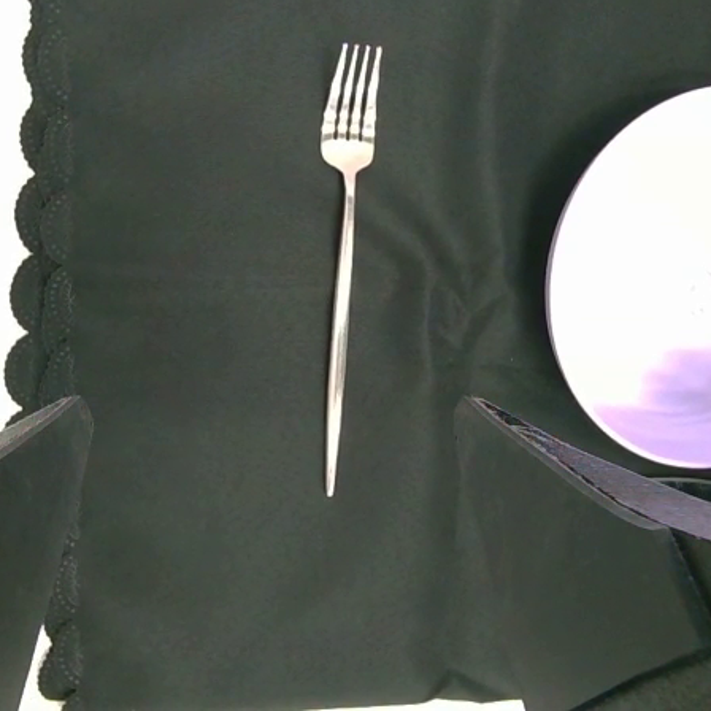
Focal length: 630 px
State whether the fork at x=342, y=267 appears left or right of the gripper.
Right.
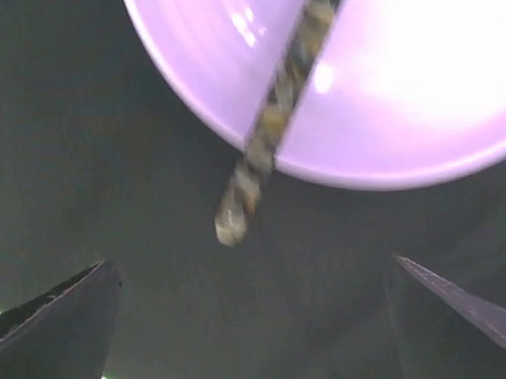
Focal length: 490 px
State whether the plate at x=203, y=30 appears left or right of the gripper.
Left.
